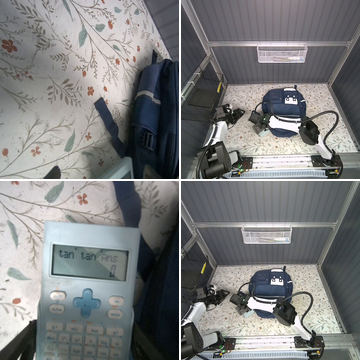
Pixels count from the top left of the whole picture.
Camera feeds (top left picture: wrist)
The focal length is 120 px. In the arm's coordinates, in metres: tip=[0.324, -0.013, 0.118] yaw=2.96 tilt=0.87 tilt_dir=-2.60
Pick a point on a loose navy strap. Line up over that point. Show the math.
Loose navy strap: pixel (106, 116)
Spot straight below the gripper: (51, 145)
Offset right in the picture ≈ 0.107 m
Offset up in the picture ≈ 0.038 m
Picture right, in the arm's axes = (cos(yaw), sin(yaw)) = (cos(2.96), sin(2.96)) = (-0.984, 0.181)
Picture up, in the arm's axes = (-sin(yaw), cos(yaw)) = (-0.181, -0.984)
Move = offset right × picture right + offset up × picture up = 0.107 × (-0.984, 0.181) + 0.038 × (-0.181, -0.984) = (-0.112, -0.018) m
New position = tip + move = (0.324, -0.013) + (-0.112, -0.018) = (0.212, -0.031) m
Distance to move = √((-0.112)² + (-0.018)²) = 0.113 m
Lined up before moving (within 0.02 m)? 0.113 ≥ 0.02, so no
